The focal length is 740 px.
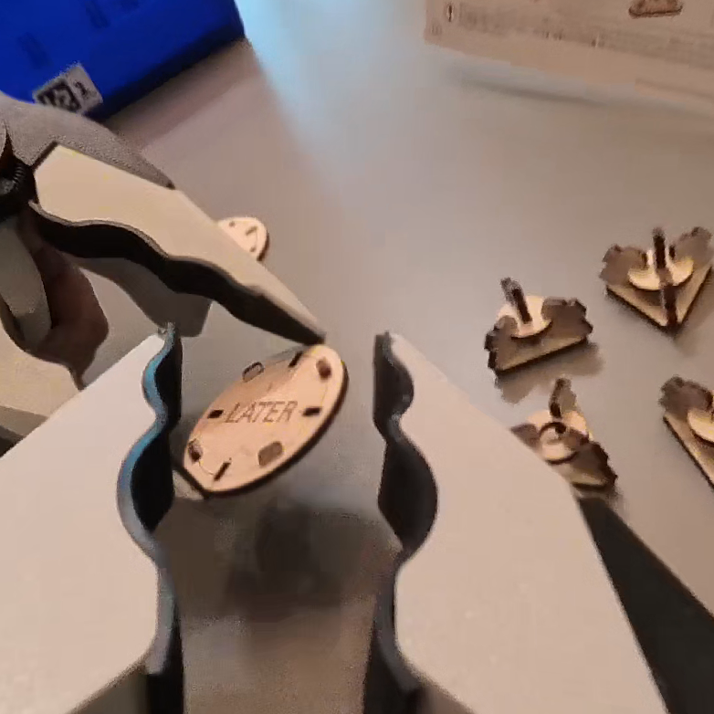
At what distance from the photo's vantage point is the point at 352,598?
0.201m

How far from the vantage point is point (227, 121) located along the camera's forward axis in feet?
1.474

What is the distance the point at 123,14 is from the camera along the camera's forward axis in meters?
0.487

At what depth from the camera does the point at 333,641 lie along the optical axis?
19.4 cm
